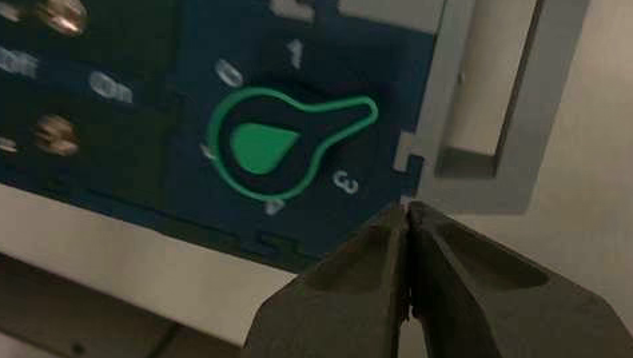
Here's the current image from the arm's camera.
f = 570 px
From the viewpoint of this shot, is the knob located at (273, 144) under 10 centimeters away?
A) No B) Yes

A)

